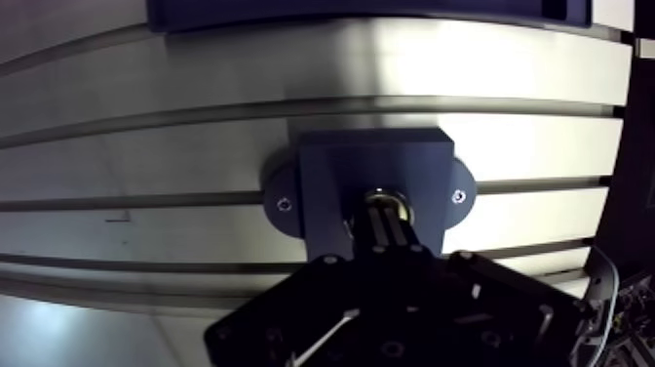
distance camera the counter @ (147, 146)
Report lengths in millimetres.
197
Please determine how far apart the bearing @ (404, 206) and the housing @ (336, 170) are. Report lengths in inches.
1.5
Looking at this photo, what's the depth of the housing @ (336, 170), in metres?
0.176
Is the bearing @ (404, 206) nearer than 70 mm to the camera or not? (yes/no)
no
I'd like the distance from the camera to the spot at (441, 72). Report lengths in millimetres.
178
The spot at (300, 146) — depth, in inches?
6.8
